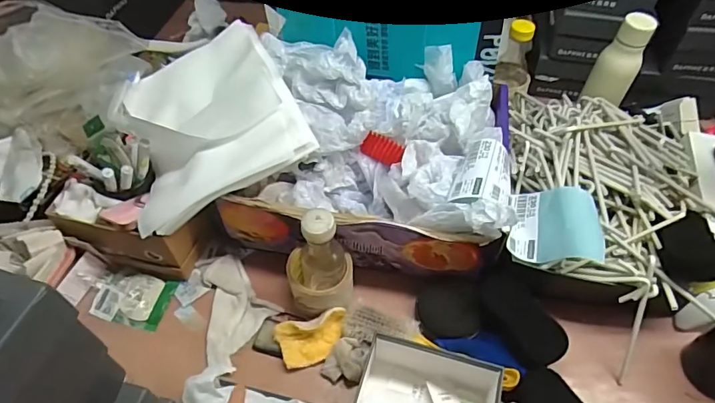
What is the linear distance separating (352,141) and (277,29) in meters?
0.25

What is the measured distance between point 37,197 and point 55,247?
76 millimetres

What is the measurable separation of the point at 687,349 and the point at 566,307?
0.536ft

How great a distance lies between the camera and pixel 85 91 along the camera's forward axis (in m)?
0.75

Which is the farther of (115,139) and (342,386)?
(115,139)

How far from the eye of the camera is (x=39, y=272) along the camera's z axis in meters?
0.63

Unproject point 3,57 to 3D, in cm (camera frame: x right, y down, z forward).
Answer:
(-58.3, -23.8, 77.1)

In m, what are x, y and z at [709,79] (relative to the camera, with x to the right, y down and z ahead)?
(0.634, -0.219, 0.843)

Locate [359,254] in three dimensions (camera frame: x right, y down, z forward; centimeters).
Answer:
(0.2, 7.7, 68.1)

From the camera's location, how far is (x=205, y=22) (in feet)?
2.82

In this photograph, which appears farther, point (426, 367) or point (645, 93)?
point (645, 93)

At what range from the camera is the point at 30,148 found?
2.289 feet

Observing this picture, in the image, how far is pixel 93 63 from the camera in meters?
0.78

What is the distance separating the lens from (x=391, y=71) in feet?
2.45

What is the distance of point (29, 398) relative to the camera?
0.972ft

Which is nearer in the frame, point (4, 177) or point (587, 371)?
point (587, 371)

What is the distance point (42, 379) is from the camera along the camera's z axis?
0.994 ft

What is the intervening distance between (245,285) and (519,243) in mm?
396

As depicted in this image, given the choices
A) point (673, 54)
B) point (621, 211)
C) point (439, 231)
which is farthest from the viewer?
point (673, 54)

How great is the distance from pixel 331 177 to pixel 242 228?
0.15 metres

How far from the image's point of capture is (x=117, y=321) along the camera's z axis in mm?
672

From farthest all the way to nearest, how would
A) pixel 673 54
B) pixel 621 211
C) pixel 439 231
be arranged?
1. pixel 673 54
2. pixel 621 211
3. pixel 439 231

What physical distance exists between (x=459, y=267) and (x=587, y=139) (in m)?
0.27
